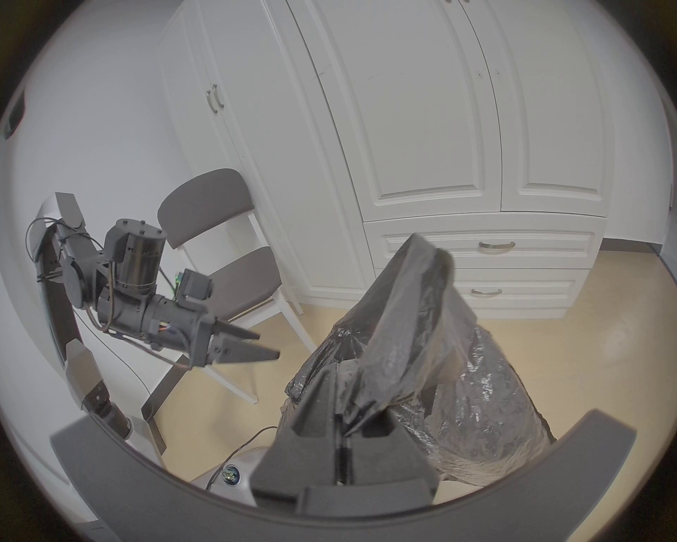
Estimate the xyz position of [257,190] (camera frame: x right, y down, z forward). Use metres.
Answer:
(-0.314, -0.316, 0.638)

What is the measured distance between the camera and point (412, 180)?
427 mm

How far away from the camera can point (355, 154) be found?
439mm

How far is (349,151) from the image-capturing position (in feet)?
1.442

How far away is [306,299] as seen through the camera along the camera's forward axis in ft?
3.249

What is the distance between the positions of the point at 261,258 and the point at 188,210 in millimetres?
354

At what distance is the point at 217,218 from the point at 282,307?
1.483ft

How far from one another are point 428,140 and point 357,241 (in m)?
0.370

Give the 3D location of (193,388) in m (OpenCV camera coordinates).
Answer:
(-0.777, 0.628, 0.714)

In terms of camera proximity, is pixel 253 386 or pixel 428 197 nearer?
pixel 428 197

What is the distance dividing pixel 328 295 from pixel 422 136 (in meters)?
0.726

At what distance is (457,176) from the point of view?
14.67 inches

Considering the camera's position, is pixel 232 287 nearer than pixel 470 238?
No

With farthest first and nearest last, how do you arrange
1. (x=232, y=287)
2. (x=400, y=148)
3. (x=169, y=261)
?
(x=169, y=261) → (x=232, y=287) → (x=400, y=148)

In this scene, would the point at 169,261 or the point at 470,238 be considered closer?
the point at 470,238

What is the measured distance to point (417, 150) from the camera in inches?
14.75

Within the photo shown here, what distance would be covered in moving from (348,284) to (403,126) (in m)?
0.596

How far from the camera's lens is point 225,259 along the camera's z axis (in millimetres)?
1032

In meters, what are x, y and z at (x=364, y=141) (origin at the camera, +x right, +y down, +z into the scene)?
(0.067, -0.334, 0.409)

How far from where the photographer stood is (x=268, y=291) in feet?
1.409

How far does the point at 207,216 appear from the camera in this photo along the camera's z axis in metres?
0.591

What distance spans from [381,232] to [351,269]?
0.210m

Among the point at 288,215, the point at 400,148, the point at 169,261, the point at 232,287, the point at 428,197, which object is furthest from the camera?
the point at 169,261
